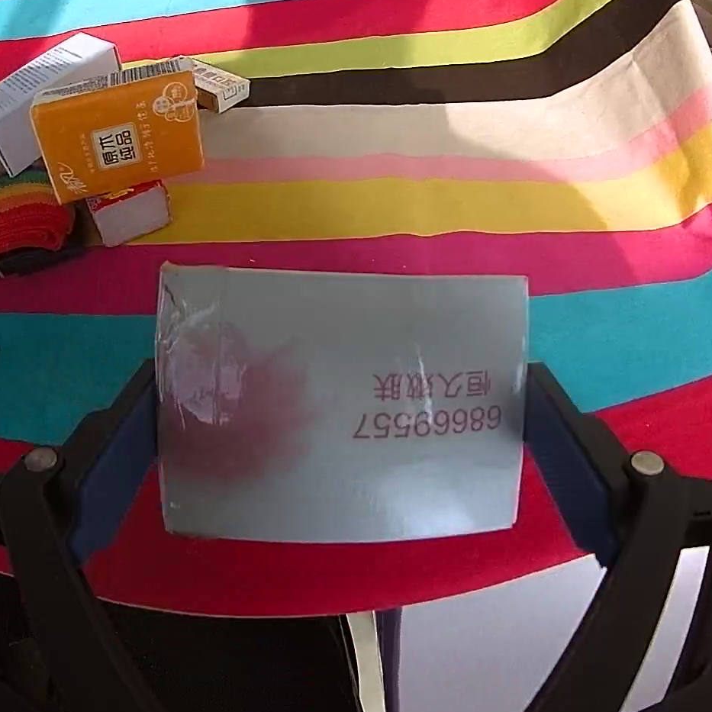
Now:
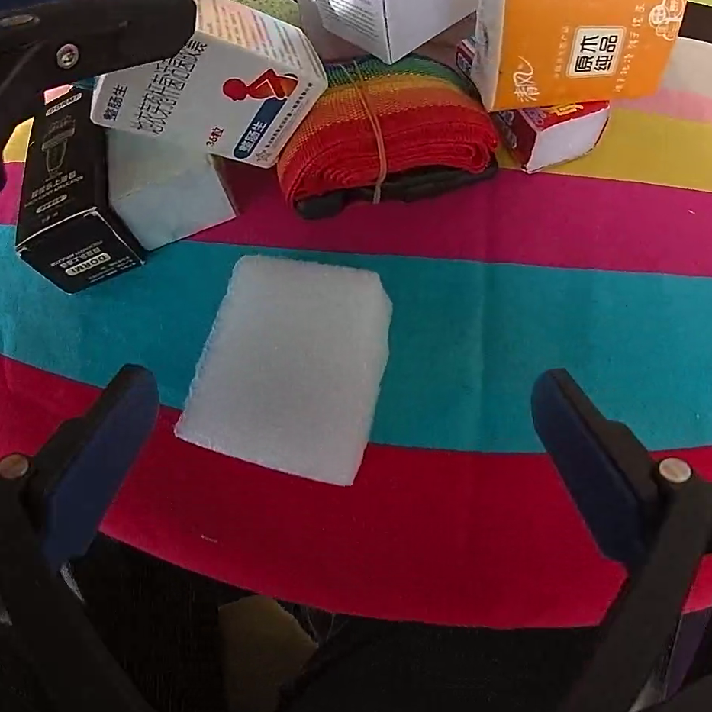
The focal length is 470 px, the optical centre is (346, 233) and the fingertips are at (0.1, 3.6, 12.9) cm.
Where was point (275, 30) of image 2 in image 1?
out of view
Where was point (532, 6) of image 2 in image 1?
[52, 126]
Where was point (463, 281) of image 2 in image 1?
[43, 328]
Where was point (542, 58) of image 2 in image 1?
[75, 160]
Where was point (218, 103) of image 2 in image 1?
out of view
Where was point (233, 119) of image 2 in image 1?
out of view
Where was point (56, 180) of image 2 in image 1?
out of view
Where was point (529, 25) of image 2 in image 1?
[55, 139]
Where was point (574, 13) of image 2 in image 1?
[85, 122]
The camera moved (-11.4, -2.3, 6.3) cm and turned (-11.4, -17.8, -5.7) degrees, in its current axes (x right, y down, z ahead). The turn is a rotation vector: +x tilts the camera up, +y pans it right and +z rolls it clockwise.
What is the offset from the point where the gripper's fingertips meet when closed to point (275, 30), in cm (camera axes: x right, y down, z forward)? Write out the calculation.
Match in image 1: out of view, so can't triangulate
Depth by eye ~ 14.8 cm
Right of the camera ~ -2.4 cm
Down from the camera ~ -6.9 cm
From the fingertips = (right, down, depth) - fingertips = (-2.4, -6.9, 14.8) - (0.1, 3.6, 12.9) = (-2.5, -10.5, 1.9) cm
Would closing now pinch that exact spot? no
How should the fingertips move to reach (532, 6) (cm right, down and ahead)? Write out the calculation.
Match in image 1: (52, 126)
Lens distortion: too large to triangulate
Depth by eye ~ 11.6 cm
Right of the camera ~ 5.3 cm
Down from the camera ~ -6.5 cm
From the fingertips = (right, down, depth) - fingertips = (5.3, -6.5, 11.6) - (0.1, 3.6, 12.9) = (5.2, -10.1, -1.3) cm
Would closing now pinch that exact spot? no
